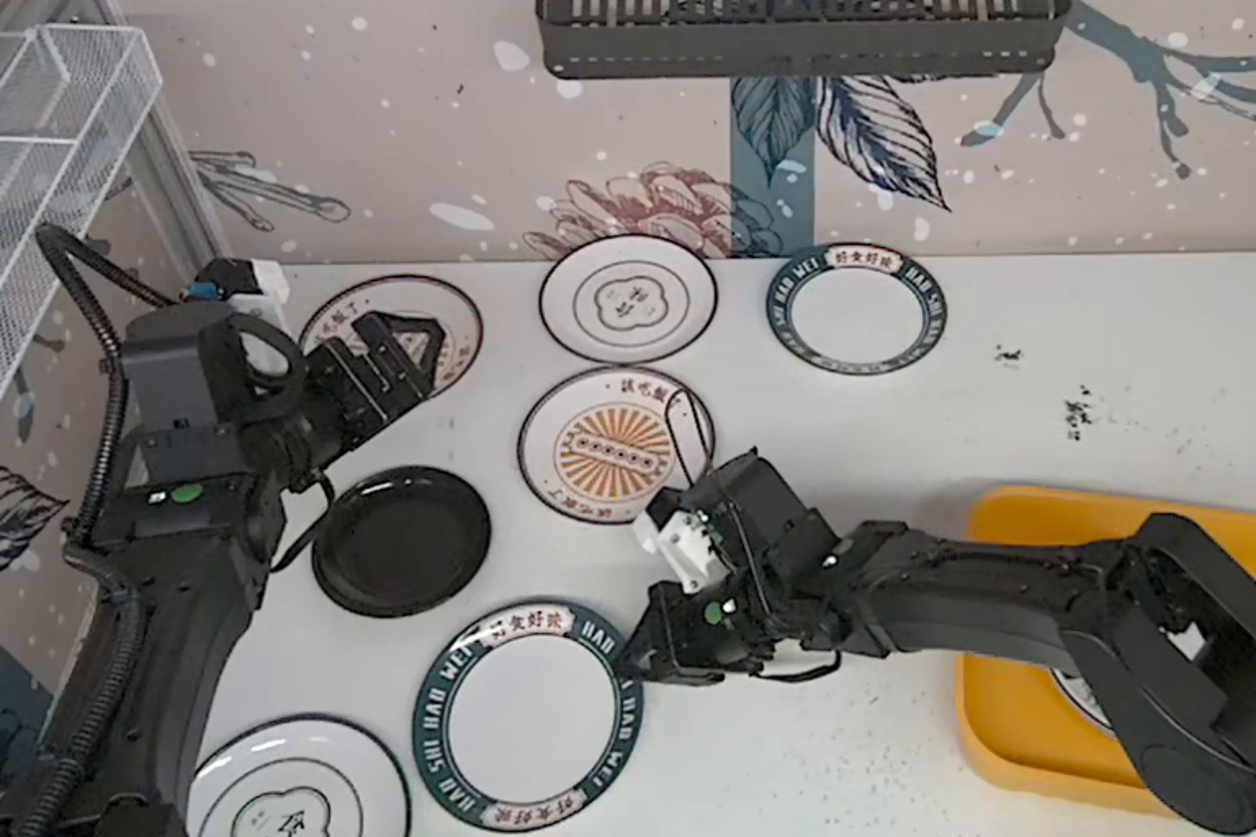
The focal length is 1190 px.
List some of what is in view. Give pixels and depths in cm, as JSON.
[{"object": "small black plate", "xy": [396, 545], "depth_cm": 100.3}, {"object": "dark green rim plate back", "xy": [854, 309], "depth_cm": 118.9}]
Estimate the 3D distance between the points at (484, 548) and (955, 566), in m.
0.46
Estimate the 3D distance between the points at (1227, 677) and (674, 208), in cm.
78.5
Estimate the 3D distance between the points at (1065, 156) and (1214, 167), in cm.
15.4
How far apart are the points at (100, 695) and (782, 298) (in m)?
0.80
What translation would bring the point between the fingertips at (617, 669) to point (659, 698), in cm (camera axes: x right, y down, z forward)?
3.2, 2.8, 1.7
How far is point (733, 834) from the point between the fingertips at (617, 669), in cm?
15.0
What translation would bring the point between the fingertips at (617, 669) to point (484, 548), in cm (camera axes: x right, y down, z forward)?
-11.9, -8.2, 8.1
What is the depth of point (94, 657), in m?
0.51
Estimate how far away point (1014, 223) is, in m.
1.23
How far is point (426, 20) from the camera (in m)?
1.06
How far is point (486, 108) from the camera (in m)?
1.12
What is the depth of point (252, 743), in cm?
89.2
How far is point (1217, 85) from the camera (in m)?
1.11
